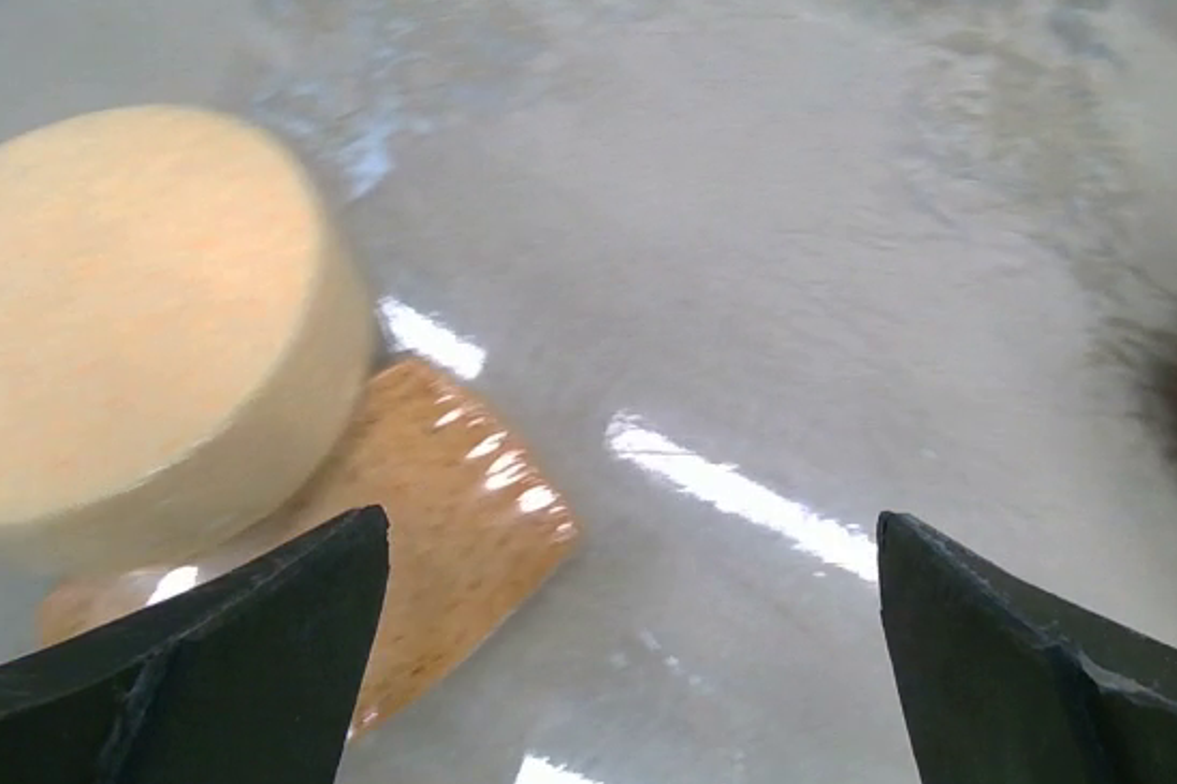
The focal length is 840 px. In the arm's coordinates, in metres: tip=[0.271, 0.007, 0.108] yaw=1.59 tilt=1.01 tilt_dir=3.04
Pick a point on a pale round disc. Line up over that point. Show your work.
Pale round disc: pixel (136, 301)
Where the gripper would land: (575, 530)
Error right in the image ≈ -0.096 m
Error up in the image ≈ 0.046 m
Image right, in the arm's axes = (cos(yaw), sin(yaw)) = (cos(1.59), sin(1.59)) = (-0.019, 1.000)
Image up, in the arm's axes = (-sin(yaw), cos(yaw)) = (-1.000, -0.019)
Move = error right * image right + error up * image up = -0.096 * (-0.019, 1.000) + 0.046 * (-1.000, -0.019) = (-0.044, -0.097) m
Target = tip + move = (0.271, 0.007) + (-0.044, -0.097) = (0.227, -0.090) m
Length of the move = sqrt((-0.044)^2 + (-0.097)^2) = 0.107 m
Lined up before the move (within 0.02 m)? 0.107 >= 0.02, so no
